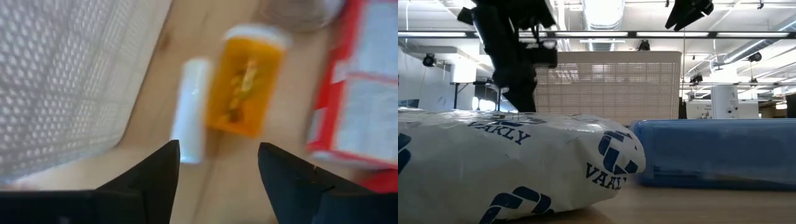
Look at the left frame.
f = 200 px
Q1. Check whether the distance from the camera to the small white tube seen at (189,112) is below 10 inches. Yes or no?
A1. yes

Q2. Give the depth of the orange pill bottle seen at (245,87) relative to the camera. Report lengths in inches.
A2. In camera coordinates, the orange pill bottle seen at (245,87) has a depth of 6.4 inches.

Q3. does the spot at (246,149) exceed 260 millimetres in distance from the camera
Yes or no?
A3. no

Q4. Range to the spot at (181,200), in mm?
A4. In camera coordinates, the spot at (181,200) has a depth of 177 millimetres.

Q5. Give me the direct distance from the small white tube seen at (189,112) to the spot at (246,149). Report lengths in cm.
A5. As the crow flies, the small white tube seen at (189,112) to the spot at (246,149) is 5.9 centimetres.

